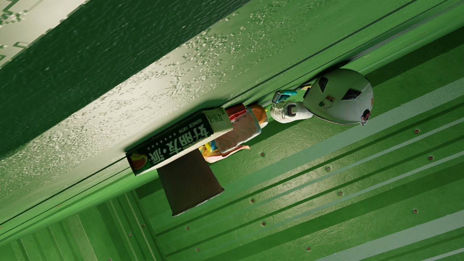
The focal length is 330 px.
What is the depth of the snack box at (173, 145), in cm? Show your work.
Opposite edges: (129, 165), (227, 114)
Actual size across the view: about 26.0 cm
Apparent size = sqrt((227 - 129)^2 + (165 - 114)^2) = 110 px
Distance = focal length * actual size / apparent size = 330 * 26.0 / 110 = 78.0 cm
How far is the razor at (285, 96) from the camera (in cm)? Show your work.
Opposite edges: (271, 102), (295, 90)
Actual size across the view: about 8.5 cm
Apparent size = sqrt((295 - 271)^2 + (102 - 90)^2) = 27 px
Distance = focal length * actual size / apparent size = 330 * 8.5 / 27 = 103.9 cm
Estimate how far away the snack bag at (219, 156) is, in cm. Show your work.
Opposite edges: (199, 149), (250, 148)
Actual size across the view: about 20.0 cm
Apparent size = sqrt((250 - 199)^2 + (149 - 148)^2) = 51 px
Distance = focal length * actual size / apparent size = 330 * 20.0 / 51 = 129.4 cm
